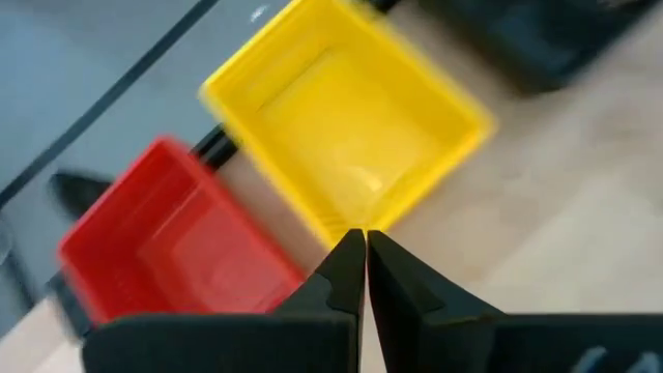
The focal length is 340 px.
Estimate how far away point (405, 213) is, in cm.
24.6
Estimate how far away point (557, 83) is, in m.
0.197
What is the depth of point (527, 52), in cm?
20.2
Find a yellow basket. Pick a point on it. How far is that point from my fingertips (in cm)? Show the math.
Where the fingertips would meet: pixel (365, 248), depth ≈ 11.0 cm
Yellow basket: pixel (355, 125), depth ≈ 26.4 cm
Forward = object depth − fingertip depth = 26.4 − 11.0 = 15.4 cm
Right of the fingertips ≈ 0.7 cm
Down from the fingertips ≈ -6.9 cm
Total distance = √(forward² + right² + down²) = √(15.4² + 0.7² + (-6.9)²) = 16.9 cm
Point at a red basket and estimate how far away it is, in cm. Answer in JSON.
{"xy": [167, 252], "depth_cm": 27.8}
